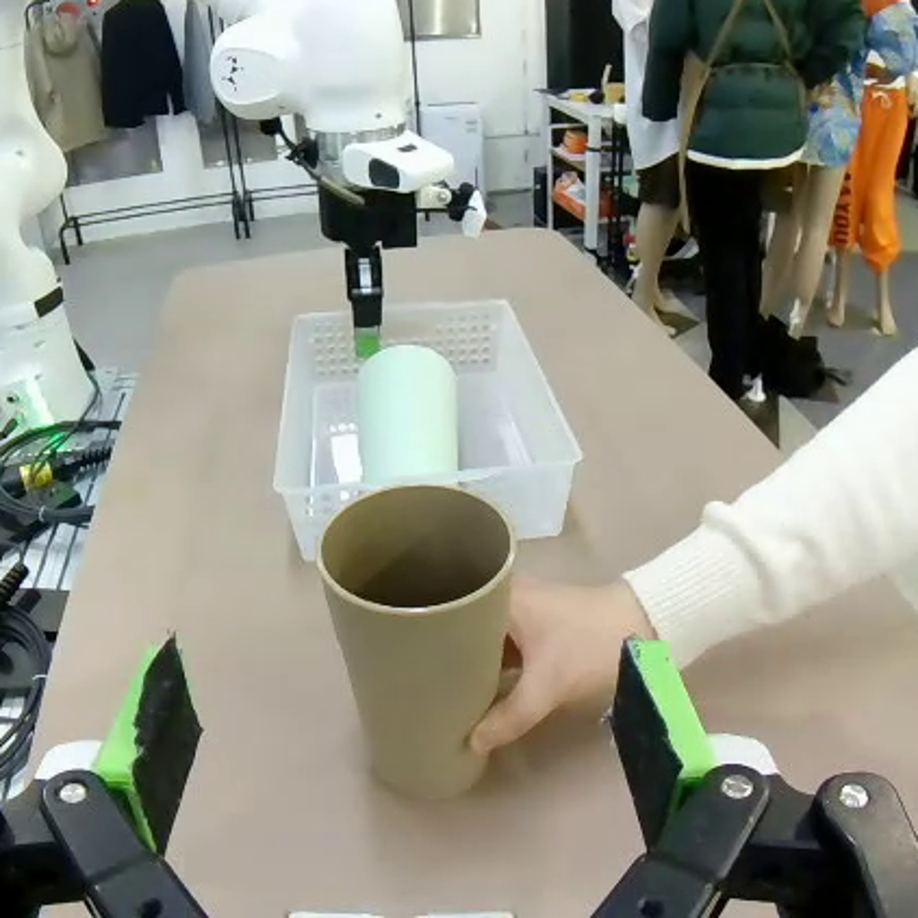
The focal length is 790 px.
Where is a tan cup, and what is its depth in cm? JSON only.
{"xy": [415, 558], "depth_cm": 38.7}
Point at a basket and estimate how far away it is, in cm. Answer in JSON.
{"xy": [502, 398], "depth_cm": 73.8}
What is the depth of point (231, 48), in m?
0.603
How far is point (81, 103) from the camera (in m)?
3.469
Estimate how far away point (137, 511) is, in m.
0.632
